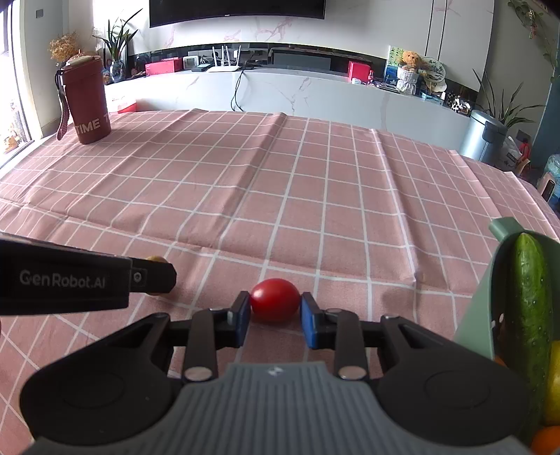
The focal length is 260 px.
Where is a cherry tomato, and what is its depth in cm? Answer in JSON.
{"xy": [275, 299], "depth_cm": 13.6}
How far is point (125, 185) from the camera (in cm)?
27.0
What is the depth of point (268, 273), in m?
0.191
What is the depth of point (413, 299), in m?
0.176
